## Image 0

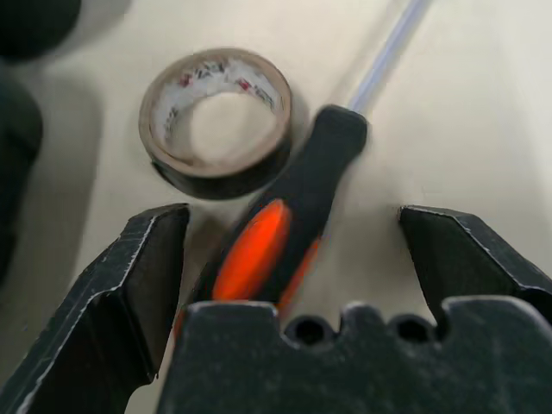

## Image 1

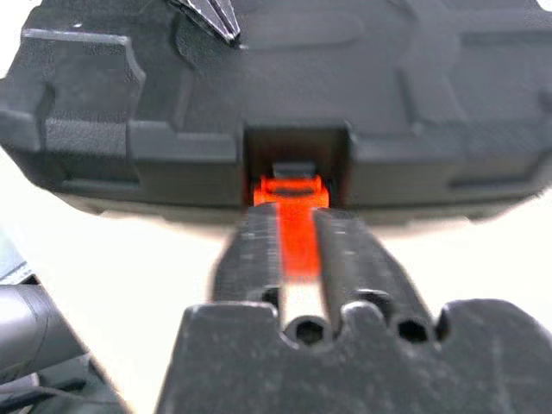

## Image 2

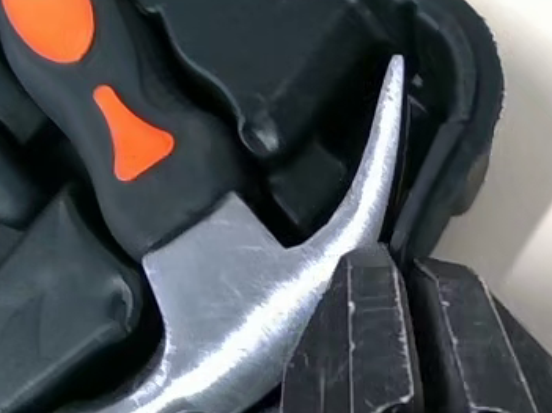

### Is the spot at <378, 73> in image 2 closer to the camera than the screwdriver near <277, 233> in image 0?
no

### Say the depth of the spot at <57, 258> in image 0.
approximately 101 mm

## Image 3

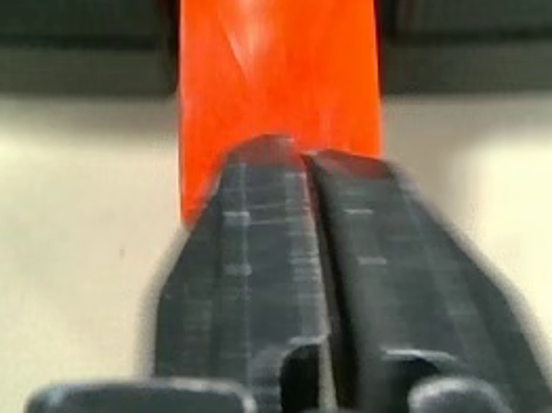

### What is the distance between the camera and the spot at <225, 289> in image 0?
approximately 83 mm

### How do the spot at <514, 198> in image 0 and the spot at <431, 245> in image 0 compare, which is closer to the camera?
the spot at <431, 245> in image 0

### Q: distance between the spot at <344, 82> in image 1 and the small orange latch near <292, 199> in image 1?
approximately 47 mm

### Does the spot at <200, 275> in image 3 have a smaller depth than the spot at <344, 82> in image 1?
yes

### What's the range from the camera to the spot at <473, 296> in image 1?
approximately 145 mm

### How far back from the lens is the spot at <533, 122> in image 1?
approximately 120 mm

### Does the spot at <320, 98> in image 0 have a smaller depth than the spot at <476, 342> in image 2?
no

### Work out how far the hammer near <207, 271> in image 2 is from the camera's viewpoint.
approximately 107 mm

